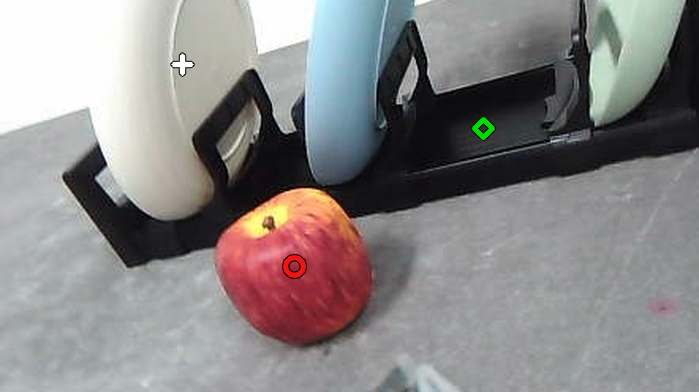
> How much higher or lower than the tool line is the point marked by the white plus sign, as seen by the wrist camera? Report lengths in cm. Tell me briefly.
2.0 centimetres up.
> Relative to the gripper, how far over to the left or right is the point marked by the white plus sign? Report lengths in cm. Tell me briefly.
Just about 13.6 centimetres to the left.
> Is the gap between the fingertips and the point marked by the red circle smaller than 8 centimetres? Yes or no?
no
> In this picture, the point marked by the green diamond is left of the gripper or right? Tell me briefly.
Right!
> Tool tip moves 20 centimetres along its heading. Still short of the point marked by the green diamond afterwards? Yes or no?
yes
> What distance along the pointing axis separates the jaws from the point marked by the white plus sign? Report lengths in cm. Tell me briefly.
About 31.3 centimetres.
